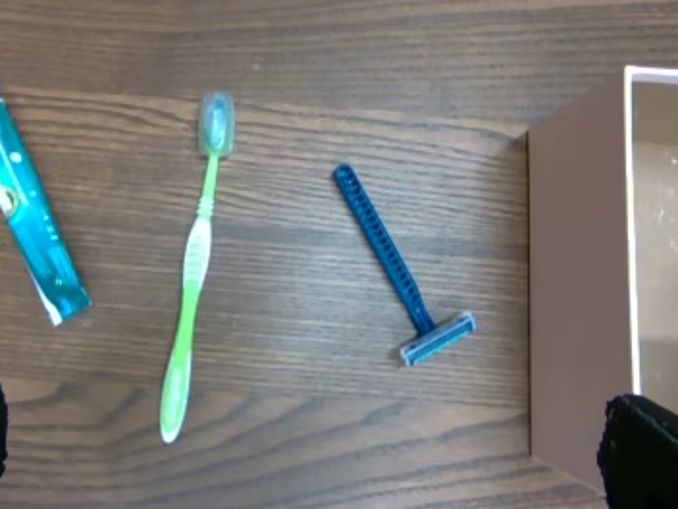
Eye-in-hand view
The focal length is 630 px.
By how much, and which way, is the toothbrush at (x=218, y=105) off to the side of the gripper?
0.044m to the left

Would the toothbrush at (x=218, y=105) remain out ahead of the end effector after it moves 0.2m forward? (yes/no)
yes

